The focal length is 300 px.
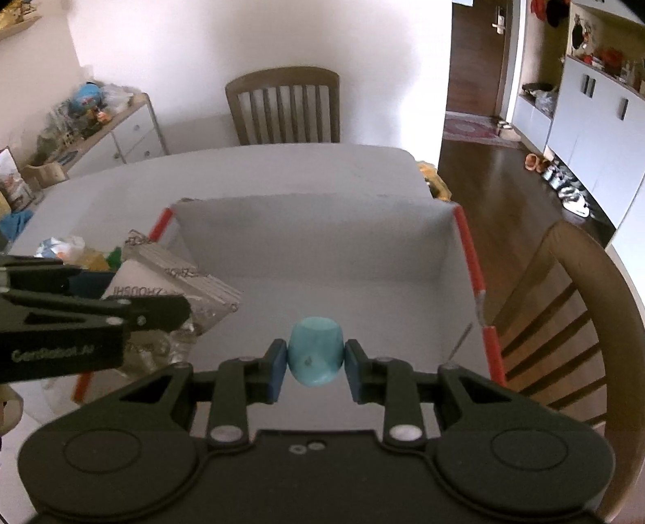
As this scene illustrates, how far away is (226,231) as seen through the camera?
29.8 cm

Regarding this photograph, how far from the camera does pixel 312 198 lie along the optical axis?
265 mm

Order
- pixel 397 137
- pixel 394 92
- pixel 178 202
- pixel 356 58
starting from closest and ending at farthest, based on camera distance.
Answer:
pixel 178 202 → pixel 356 58 → pixel 394 92 → pixel 397 137

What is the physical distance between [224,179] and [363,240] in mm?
326

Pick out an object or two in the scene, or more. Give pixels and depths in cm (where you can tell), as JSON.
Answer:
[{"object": "box floor", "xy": [364, 317], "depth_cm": 30.2}, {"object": "packet", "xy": [169, 283], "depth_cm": 15.9}, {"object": "wooden chair", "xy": [617, 317]}, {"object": "small teal cup", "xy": [315, 351], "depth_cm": 13.1}]

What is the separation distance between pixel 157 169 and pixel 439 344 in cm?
63.1

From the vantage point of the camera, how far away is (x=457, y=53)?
6.652 feet

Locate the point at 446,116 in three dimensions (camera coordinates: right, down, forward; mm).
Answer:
(1149, -1359, 2415)

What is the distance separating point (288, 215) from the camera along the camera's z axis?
0.922ft

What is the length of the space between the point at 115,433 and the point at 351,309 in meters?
0.27

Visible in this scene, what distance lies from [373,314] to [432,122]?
1.16 m

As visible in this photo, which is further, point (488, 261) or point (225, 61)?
point (488, 261)

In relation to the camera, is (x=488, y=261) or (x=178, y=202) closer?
(x=178, y=202)

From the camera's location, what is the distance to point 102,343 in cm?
8.3

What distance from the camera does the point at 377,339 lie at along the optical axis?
0.930 ft

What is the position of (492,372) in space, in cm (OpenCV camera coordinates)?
(10.2, 6.5, 15.2)

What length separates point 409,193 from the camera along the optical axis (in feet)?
1.45

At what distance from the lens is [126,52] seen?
894mm
